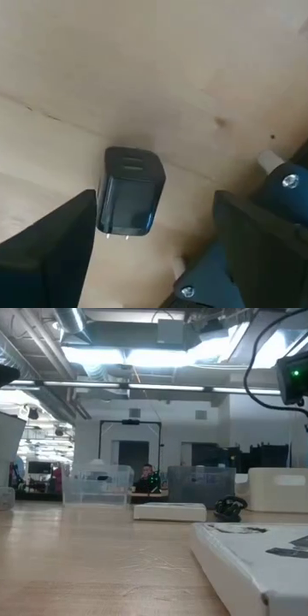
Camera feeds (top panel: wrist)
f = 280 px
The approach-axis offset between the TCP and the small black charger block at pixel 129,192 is 1.8 centimeters.
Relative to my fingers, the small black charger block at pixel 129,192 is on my left.
